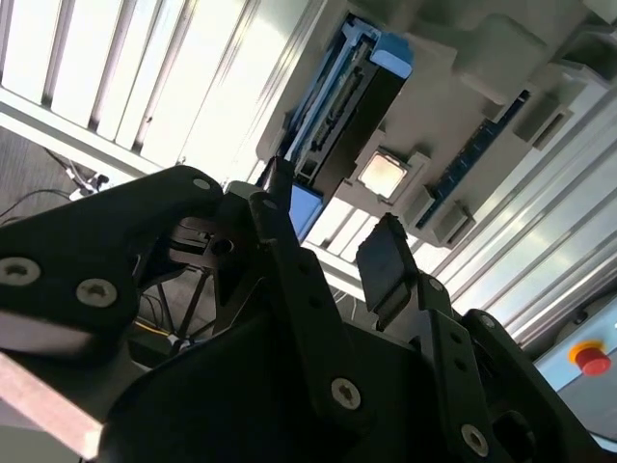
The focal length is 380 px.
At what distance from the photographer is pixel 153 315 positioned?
1557 millimetres

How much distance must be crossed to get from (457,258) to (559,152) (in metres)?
0.135

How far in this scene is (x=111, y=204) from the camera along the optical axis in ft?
0.273

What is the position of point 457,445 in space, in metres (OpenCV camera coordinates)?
(0.026, 0.037, 0.065)

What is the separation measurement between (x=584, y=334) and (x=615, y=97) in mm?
240

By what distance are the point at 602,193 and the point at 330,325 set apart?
1.287 ft

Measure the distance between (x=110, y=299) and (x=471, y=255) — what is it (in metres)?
0.389

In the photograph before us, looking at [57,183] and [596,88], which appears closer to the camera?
[596,88]

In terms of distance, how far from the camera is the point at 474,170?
1.104 ft

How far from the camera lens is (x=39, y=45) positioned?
0.983 feet

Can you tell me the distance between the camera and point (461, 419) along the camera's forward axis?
0.071 meters

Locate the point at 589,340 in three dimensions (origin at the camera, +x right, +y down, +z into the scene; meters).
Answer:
(0.300, 0.117, 0.401)

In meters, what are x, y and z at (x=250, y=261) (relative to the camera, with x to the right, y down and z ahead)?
(-0.014, 0.008, 0.098)

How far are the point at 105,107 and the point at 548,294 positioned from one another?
48.3cm

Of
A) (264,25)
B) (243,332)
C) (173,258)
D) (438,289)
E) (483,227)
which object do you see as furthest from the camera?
(483,227)

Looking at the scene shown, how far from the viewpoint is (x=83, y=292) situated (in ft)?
0.206

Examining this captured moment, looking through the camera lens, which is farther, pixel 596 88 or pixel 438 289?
pixel 596 88

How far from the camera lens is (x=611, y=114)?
1.036 feet

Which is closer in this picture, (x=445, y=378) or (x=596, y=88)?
(x=445, y=378)

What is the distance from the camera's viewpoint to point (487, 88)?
0.558ft

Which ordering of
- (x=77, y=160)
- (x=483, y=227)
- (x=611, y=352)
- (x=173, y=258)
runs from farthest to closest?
(x=611, y=352) → (x=483, y=227) → (x=77, y=160) → (x=173, y=258)

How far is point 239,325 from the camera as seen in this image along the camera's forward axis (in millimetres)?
78

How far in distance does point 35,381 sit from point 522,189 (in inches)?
15.27
